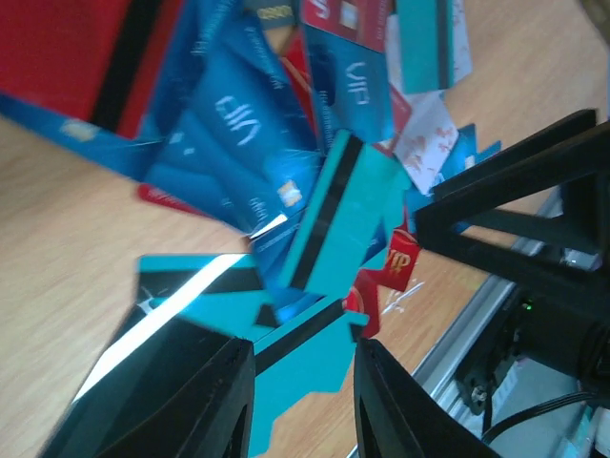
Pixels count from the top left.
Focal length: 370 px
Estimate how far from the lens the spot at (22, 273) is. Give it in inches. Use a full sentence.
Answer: The spot at (22, 273) lies at roughly 5.0 inches from the camera.
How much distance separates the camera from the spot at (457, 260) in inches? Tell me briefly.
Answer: The spot at (457, 260) is at a depth of 5.5 inches.
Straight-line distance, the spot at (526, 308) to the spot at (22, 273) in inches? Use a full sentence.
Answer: Between the spot at (526, 308) and the spot at (22, 273), the distance is 15.1 inches.
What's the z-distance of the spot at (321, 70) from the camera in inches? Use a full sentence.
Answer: The distance from the camera to the spot at (321, 70) comes out to 6.9 inches.
